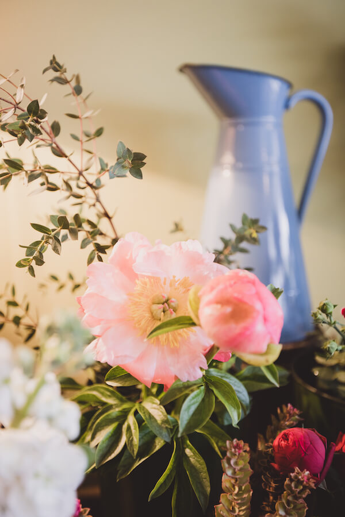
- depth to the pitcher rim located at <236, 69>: 0.70 m
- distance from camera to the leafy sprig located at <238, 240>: 0.61 m
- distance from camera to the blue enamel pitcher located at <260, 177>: 0.74 m
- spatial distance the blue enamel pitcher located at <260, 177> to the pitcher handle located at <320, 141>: 0.10 m
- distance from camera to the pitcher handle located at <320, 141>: 0.78 m
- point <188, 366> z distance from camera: 0.44 m
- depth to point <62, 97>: 0.72 m
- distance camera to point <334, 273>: 0.89 m
